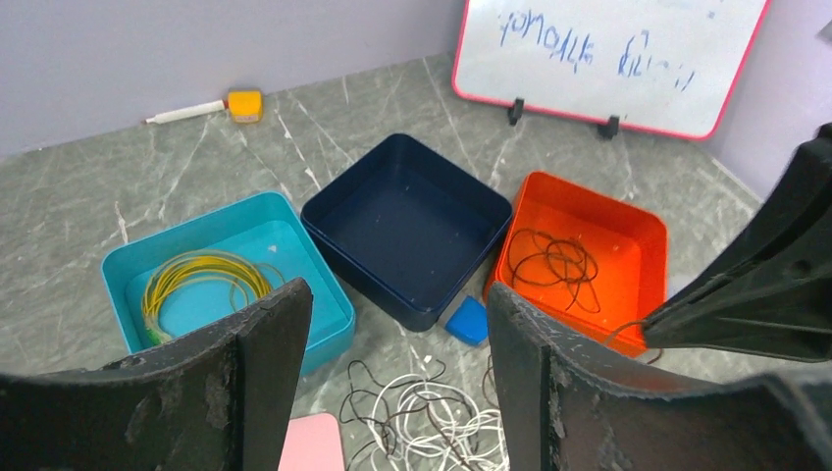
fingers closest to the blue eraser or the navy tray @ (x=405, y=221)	blue eraser
